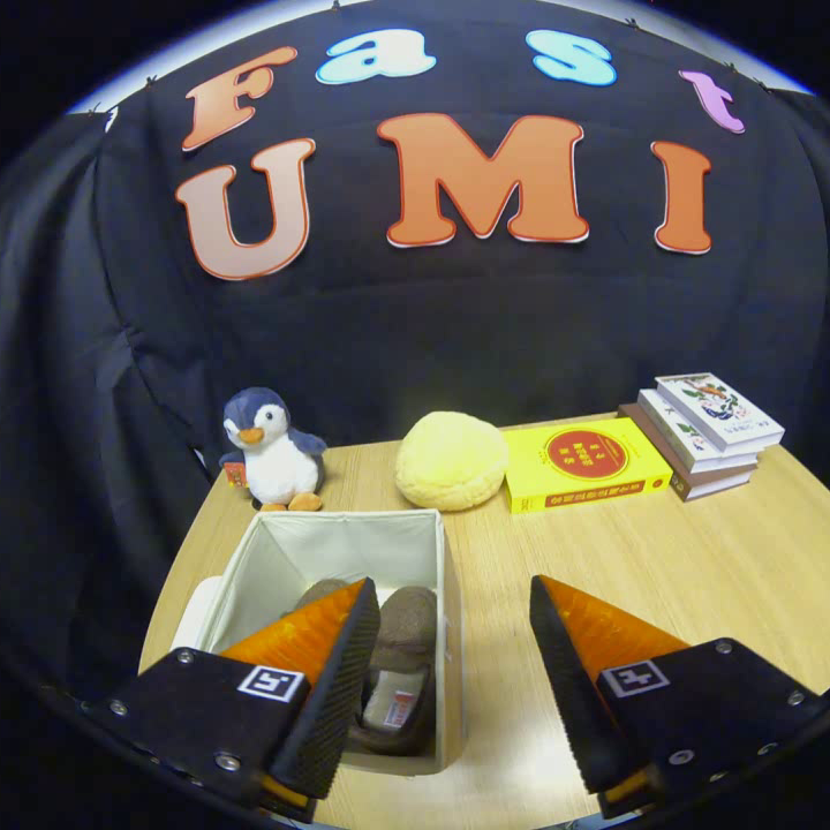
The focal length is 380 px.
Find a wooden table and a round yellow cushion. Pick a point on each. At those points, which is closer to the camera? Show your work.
Wooden table: at (686, 576), depth ≈ 38.5 cm
Round yellow cushion: at (451, 460), depth ≈ 48.2 cm
Comparison: 38.5 < 48.2
Closer: wooden table
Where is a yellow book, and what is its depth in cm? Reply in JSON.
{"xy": [582, 463], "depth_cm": 55.4}
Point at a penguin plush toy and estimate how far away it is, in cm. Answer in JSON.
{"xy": [271, 452], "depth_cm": 51.8}
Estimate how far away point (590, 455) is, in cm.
56.9
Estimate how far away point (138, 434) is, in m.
0.714
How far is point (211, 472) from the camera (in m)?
0.908
